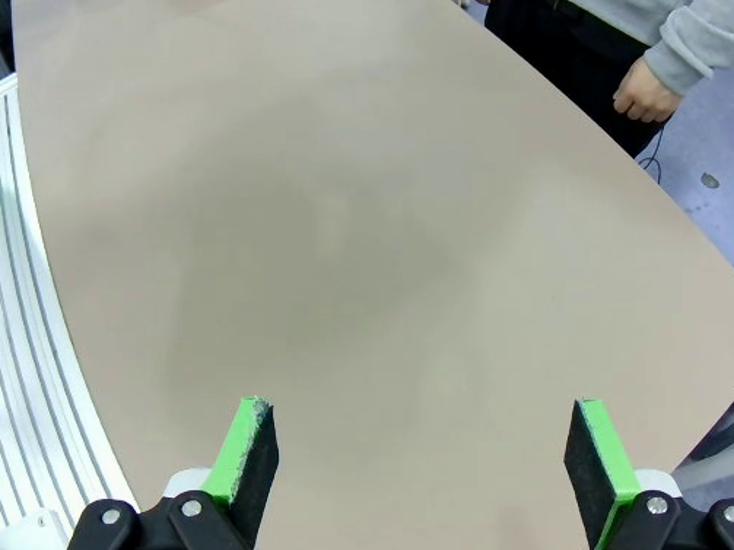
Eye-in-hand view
Query: Estimate depth: the bare tabletop at column 345, row 238. I need it in cm.
Result: 48.0 cm
Query: How far do you reckon the spot at pixel column 383, row 149 is from the bare tabletop at column 345, row 238, in cm?
Result: 11.6 cm
Query: Any idea how far the spot at pixel column 480, row 13 is from the spot at pixel column 302, row 359, in cm?
Result: 220.9 cm
Query: Quick sanity check: the spot at pixel column 383, row 149 more than 24 cm out from the camera? Return a boolean.
Result: True
Query: I want to know how far the spot at pixel column 581, row 279 is from the spot at pixel column 409, row 92. I need it in cm.
Result: 28.5 cm
Query: Looking at this photo, what's the depth of the spot at pixel column 581, row 279, in cm?
Result: 46.3 cm
Query: nearer the camera? the spot at pixel column 302, row 359 or the spot at pixel column 168, row 153
Result: The spot at pixel column 302, row 359
